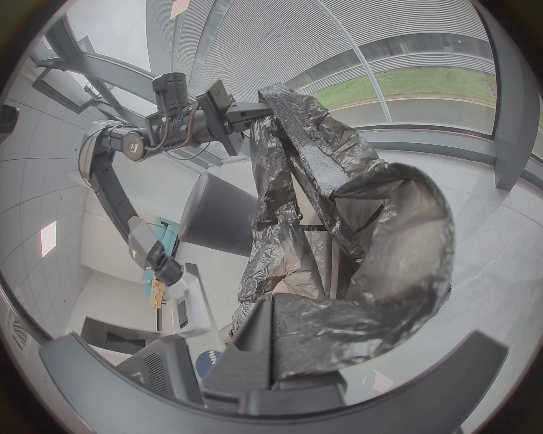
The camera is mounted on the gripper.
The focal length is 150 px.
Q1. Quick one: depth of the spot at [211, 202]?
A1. Approx. 21 in

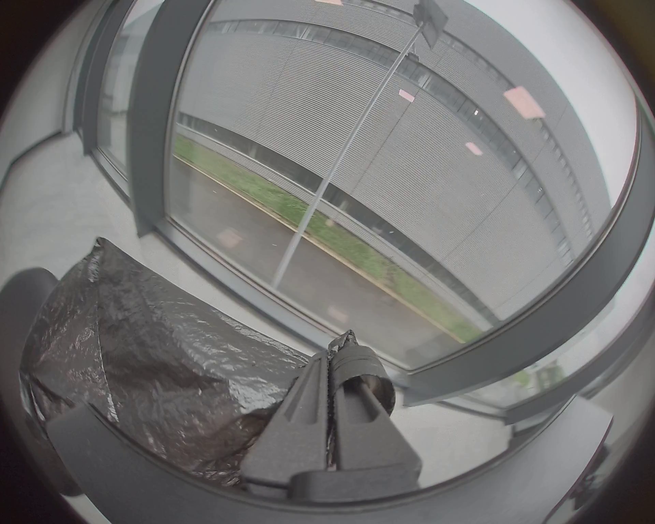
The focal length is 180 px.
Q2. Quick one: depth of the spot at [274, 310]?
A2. Approx. 25 in

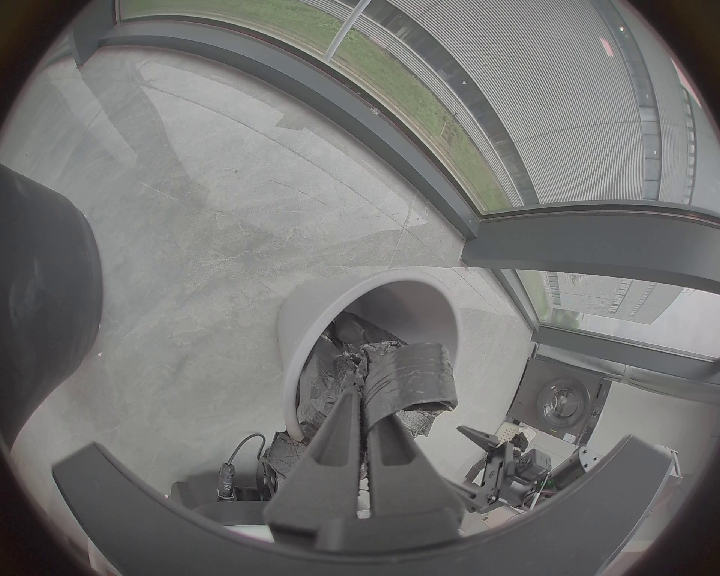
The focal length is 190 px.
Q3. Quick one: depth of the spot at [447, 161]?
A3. Approx. 17 in

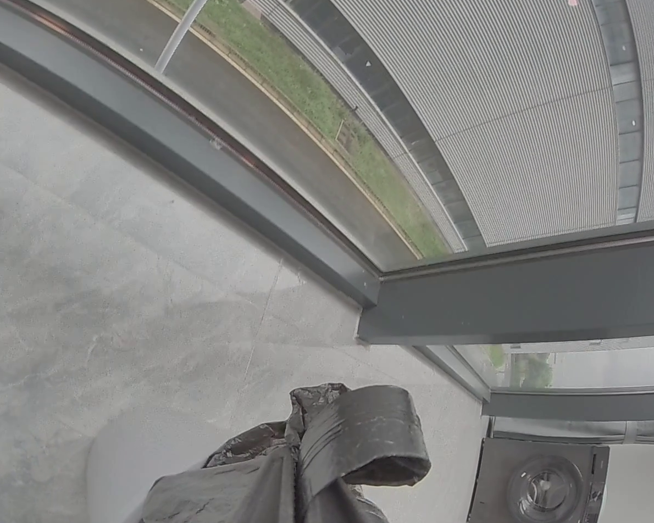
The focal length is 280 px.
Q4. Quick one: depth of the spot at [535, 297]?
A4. Approx. 18 in

